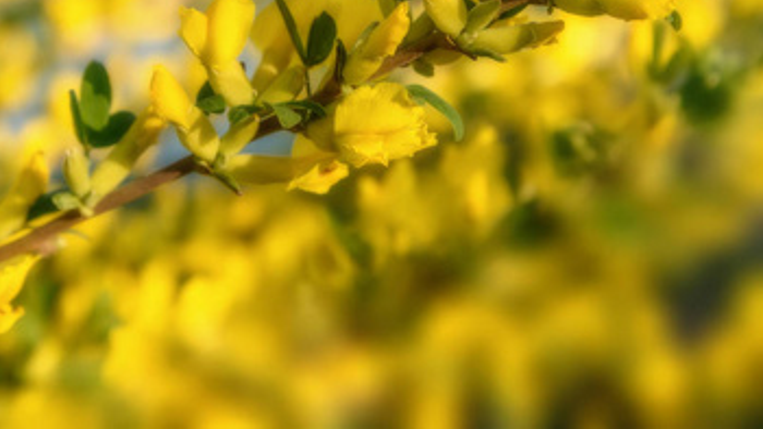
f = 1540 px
Can you tell whether the yellow petal @ (380,125) is broader than 0.03 meters? Reply YES or NO. NO
How long does the sprig of leaves @ (97,109) measure from end to end, in m? close to 0.019 meters
Width across the sprig of leaves @ (97,109), please. Measure in m. 0.014 meters, roughly.
Measure the yellow petal @ (380,125) to the sprig of leaves @ (97,109), straight line. Measure in m. 0.077 meters
